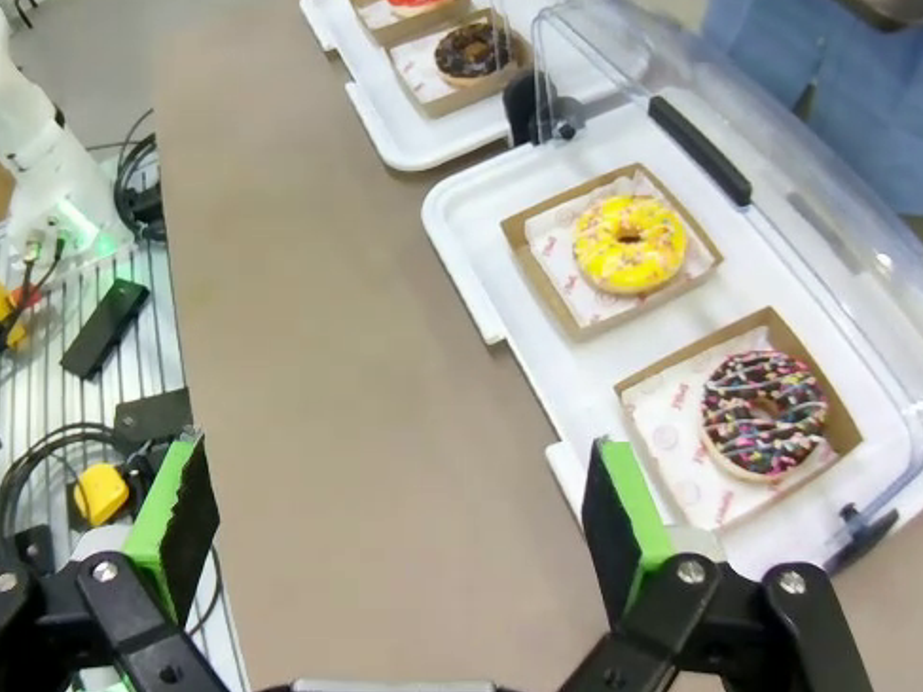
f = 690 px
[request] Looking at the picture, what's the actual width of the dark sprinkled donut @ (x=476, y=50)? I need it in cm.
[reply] 8.6 cm
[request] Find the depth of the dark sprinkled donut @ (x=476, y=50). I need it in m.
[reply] 0.743 m
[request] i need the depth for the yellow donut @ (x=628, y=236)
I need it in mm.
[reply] 529 mm
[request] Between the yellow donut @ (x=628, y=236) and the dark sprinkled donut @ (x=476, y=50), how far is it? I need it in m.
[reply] 0.316 m
